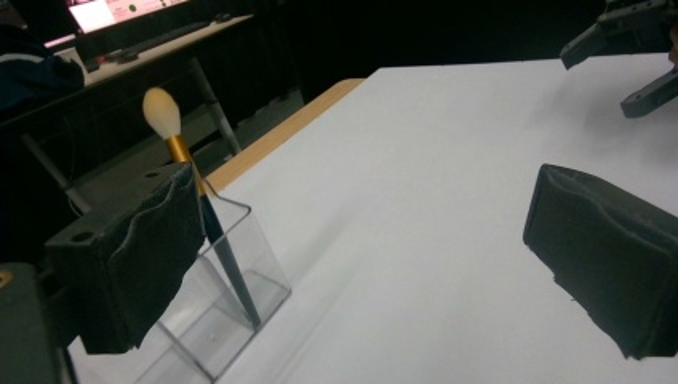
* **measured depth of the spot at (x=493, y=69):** 53.7 centimetres
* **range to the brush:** 21.6 centimetres
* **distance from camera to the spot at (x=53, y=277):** 6.1 centimetres
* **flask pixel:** not found
